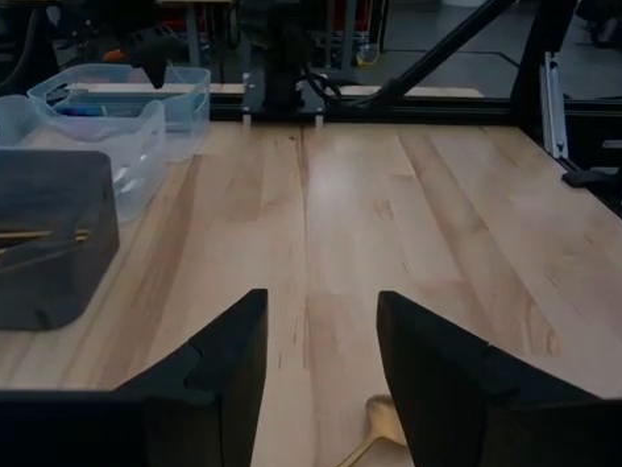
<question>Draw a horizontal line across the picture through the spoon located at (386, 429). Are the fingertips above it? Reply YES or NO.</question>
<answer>YES.</answer>
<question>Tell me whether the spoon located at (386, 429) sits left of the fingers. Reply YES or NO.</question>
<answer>NO.</answer>
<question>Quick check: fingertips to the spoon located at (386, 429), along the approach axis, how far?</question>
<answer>9.7 centimeters.</answer>
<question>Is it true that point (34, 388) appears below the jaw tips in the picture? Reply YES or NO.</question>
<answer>YES.</answer>
